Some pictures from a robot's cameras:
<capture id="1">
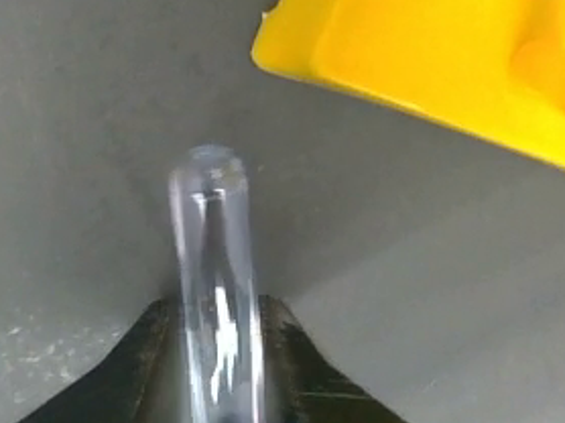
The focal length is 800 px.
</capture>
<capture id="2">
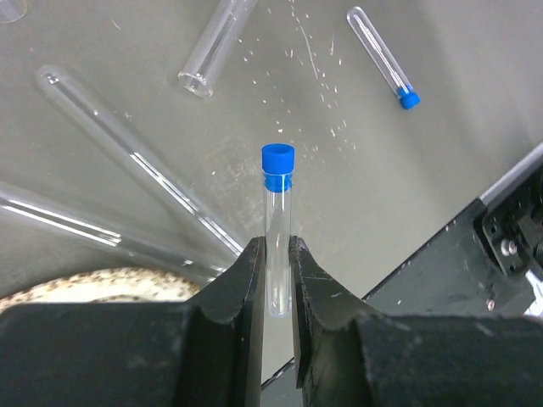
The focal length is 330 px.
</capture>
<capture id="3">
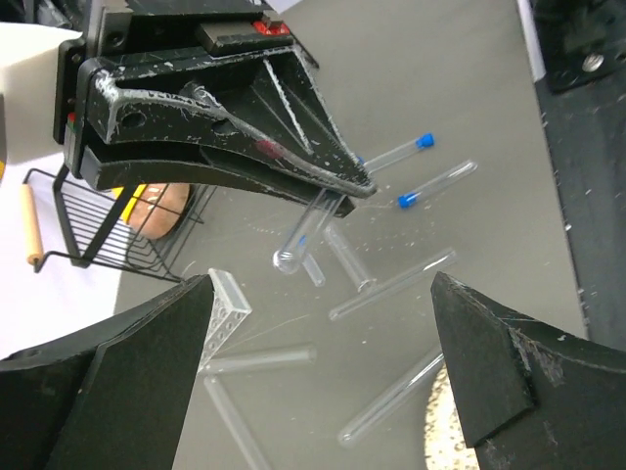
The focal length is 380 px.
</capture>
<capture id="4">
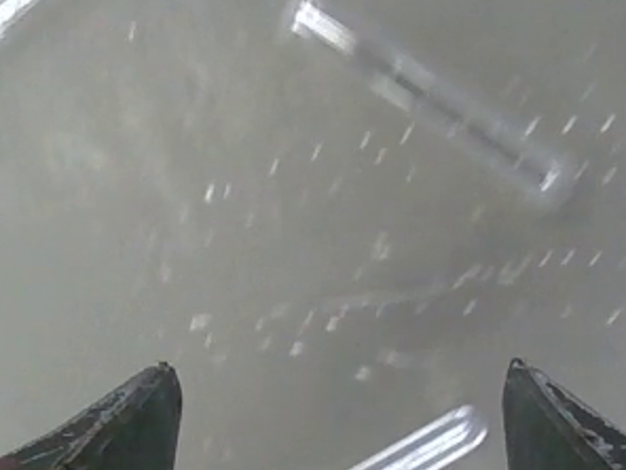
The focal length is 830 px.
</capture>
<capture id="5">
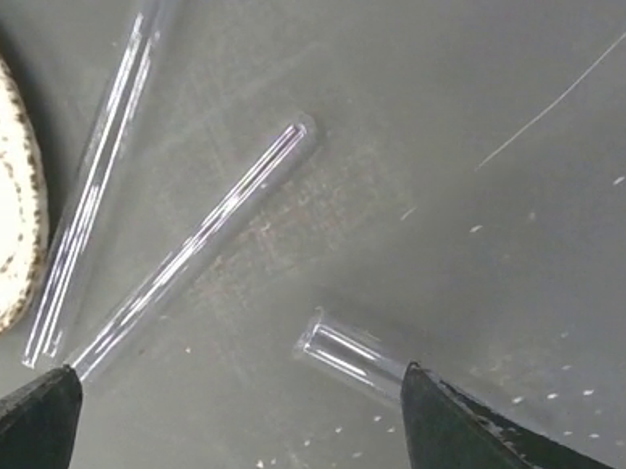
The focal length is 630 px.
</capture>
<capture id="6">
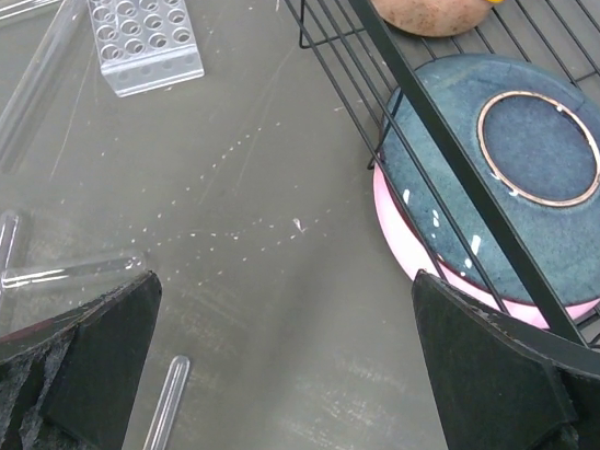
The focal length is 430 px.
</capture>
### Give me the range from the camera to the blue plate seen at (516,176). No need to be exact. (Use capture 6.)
28 centimeters.

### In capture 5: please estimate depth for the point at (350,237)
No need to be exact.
24 centimeters.

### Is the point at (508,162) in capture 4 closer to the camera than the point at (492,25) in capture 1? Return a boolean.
False

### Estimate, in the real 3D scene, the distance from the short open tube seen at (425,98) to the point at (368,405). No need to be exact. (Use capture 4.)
10 centimeters.

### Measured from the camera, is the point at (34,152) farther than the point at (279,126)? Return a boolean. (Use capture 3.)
False

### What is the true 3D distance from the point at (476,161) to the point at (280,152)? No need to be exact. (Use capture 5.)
7 centimeters.

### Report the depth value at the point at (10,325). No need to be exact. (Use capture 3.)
59 centimeters.

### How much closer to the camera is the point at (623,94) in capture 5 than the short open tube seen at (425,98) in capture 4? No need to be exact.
4 centimeters.

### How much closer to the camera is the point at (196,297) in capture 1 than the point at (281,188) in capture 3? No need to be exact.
4 centimeters.

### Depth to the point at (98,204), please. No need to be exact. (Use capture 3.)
72 centimeters.

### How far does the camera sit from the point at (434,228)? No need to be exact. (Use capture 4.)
26 centimeters.

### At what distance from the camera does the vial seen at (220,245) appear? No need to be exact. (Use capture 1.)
14 centimeters.

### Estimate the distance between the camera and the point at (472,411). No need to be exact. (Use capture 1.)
18 centimeters.

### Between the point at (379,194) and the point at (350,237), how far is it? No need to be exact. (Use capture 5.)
2 centimeters.

